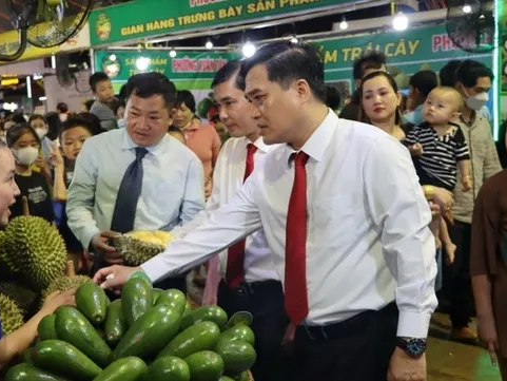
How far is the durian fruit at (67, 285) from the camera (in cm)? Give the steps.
Opposite edges: (42, 296), (88, 276)
Physical span: about 16.2 cm
Span in pixels = sqrt((88 - 42)^2 + (296 - 276)^2) = 50 px
Focal length: about 670 px
Distance from the camera = focal length * physical span / span in pixels = 670 * 16.2 / 50 = 217.1 cm
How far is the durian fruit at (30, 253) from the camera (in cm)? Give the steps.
Opposite edges: (35, 216), (35, 289)
Physical span: about 24.3 cm
Span in pixels = 289 - 216 = 73 px
Distance from the camera = focal length * physical span / span in pixels = 670 * 24.3 / 73 = 223.0 cm
